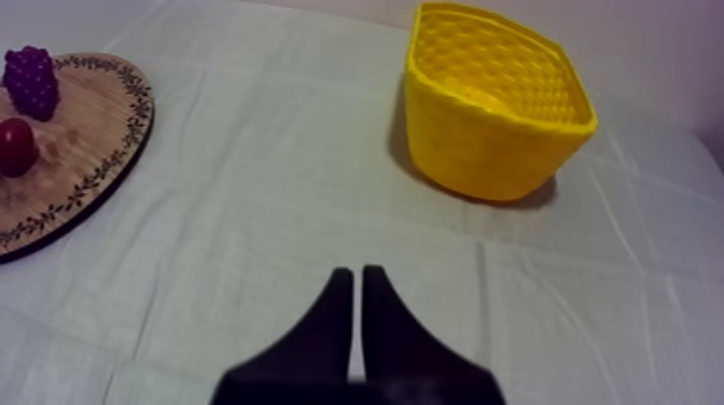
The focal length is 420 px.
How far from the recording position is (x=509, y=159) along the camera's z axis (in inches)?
13.03

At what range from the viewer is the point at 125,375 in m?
0.215

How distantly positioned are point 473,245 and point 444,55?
0.803ft

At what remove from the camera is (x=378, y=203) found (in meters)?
0.355

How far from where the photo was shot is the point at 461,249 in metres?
0.340

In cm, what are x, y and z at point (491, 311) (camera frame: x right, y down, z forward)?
(9.0, 8.3, 30.5)

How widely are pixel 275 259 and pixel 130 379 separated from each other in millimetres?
136

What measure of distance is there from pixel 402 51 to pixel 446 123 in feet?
0.870

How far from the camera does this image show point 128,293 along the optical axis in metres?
0.252

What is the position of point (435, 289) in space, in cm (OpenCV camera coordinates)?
(4.7, 6.4, 31.0)

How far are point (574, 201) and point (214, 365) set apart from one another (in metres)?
0.377

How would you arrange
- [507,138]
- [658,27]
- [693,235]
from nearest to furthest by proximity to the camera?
[507,138]
[693,235]
[658,27]

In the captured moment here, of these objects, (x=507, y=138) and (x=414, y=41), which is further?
(x=414, y=41)

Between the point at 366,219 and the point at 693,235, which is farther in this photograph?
the point at 693,235

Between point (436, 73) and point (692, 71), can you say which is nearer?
point (436, 73)

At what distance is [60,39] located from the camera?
436 millimetres

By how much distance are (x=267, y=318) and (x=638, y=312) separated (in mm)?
329

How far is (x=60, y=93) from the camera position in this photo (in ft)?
1.195

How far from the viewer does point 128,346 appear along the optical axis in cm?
22.8

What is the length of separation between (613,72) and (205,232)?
0.669 meters

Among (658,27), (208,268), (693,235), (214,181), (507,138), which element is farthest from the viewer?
(658,27)

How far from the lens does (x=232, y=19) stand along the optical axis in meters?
0.521

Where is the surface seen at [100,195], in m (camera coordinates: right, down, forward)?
(-0.220, -0.007, 0.286)
